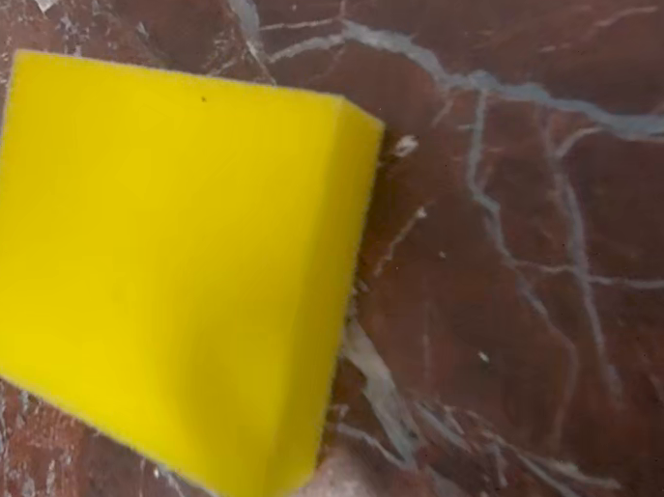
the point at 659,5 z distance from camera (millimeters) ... 120
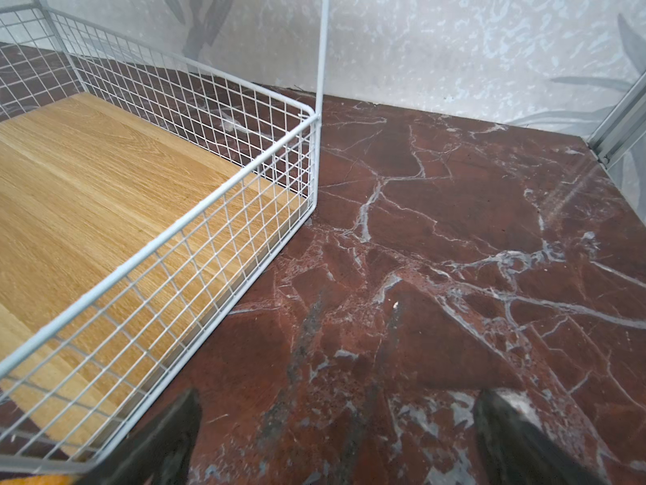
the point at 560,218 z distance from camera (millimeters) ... 254
